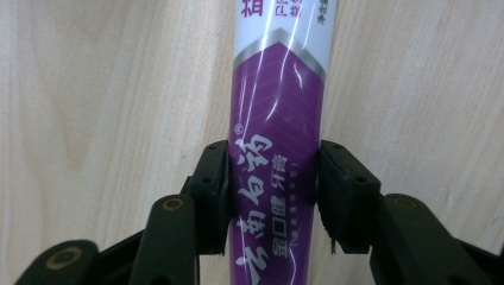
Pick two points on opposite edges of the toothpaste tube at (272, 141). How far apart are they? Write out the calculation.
True span ≈ 2.9 cm
Edge pixels: (230, 139), (319, 144)
Apparent span = sqrt((319 - 230)^2 + (144 - 139)^2) = 89 px
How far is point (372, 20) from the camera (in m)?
0.103
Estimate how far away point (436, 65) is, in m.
0.104
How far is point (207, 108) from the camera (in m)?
0.112
